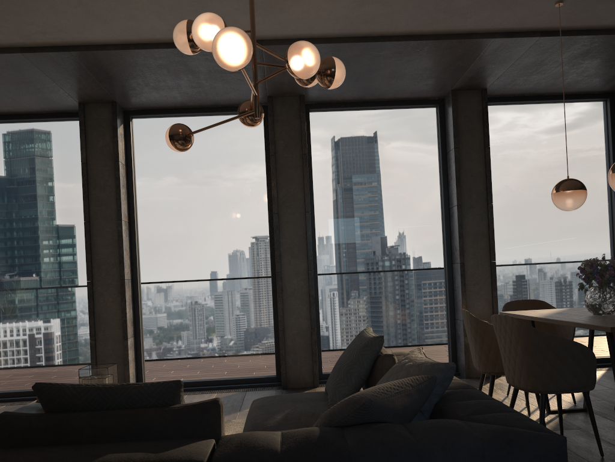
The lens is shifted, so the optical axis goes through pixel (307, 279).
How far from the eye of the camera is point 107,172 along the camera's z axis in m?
5.40

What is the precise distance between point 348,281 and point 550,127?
2821 millimetres

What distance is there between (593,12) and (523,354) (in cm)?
288

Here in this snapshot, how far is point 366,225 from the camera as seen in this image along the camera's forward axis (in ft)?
19.0

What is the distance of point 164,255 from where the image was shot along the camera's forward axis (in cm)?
569

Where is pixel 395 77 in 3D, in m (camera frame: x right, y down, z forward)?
(0.85, -1.94, 5.12)

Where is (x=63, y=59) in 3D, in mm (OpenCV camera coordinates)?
(-2001, -1803, 4346)

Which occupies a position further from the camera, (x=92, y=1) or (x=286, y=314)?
(x=286, y=314)

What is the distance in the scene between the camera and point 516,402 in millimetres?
4405

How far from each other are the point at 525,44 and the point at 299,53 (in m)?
2.73

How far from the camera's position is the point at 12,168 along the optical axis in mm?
5624

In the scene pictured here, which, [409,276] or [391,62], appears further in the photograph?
[409,276]

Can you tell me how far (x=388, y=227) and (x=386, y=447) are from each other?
4.35 meters

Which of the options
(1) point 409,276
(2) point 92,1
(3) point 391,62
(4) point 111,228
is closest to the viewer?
(2) point 92,1

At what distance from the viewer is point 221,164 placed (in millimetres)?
5716

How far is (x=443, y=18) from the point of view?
4087 millimetres

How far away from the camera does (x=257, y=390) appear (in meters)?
5.45

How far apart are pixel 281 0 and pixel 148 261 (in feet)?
9.99

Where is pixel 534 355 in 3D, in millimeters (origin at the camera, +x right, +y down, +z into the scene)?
(1283, 427, 3002)

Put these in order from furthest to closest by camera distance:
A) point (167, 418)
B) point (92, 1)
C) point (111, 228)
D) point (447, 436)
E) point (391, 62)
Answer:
point (111, 228)
point (391, 62)
point (92, 1)
point (167, 418)
point (447, 436)

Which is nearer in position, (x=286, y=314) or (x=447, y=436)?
(x=447, y=436)

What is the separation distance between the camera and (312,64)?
9.01 ft

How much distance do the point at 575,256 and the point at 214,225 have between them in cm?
399
